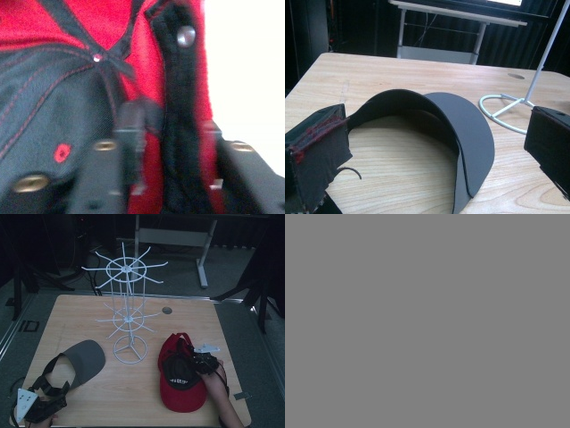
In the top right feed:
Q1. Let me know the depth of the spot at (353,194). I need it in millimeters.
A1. Depth: 162mm.

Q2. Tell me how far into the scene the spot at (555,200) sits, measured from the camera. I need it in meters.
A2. 0.196m, roughly.

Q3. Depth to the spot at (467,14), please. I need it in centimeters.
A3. 123.5cm.

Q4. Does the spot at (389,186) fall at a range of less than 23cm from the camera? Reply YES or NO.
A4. YES

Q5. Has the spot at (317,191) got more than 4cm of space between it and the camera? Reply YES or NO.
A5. YES

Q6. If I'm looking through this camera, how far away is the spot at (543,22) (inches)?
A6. Roughly 53.8in.

